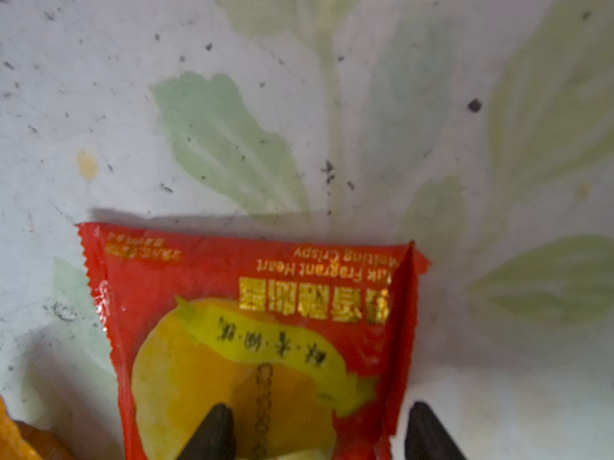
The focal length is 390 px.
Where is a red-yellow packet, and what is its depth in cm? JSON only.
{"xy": [273, 328], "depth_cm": 9.7}
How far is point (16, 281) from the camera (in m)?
0.137
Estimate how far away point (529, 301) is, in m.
0.099
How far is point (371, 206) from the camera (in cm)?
10.3
